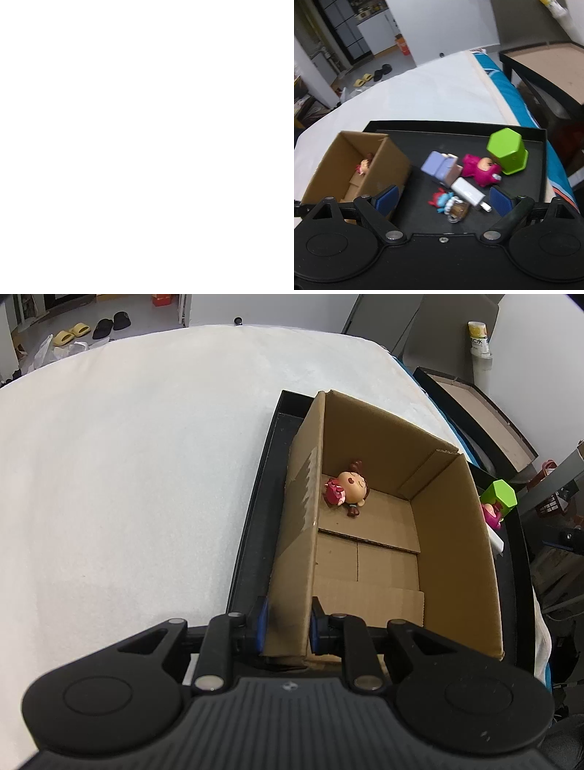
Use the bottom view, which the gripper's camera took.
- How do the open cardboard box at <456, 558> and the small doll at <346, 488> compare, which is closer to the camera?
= open cardboard box
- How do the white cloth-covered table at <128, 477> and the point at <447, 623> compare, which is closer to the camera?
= point at <447, 623>
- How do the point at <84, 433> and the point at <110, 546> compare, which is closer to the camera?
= point at <110, 546>
